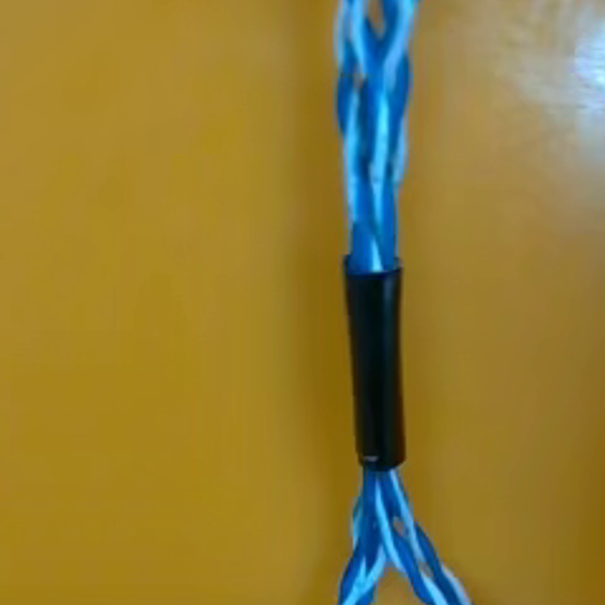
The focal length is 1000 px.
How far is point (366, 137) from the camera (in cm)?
9.6
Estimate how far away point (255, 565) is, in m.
0.105
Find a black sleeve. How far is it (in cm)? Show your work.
Pixel: (371, 364)
Opposite edges: (372, 270), (378, 469)
Size in pixels = √((378 − 372)² + (469 − 270)²) = 199 px
Real size ≈ 2.0 cm
Distance = focal length × real size / size in pixels = 1000 × 2.0 / 199 = 10.1 cm
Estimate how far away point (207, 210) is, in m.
0.096
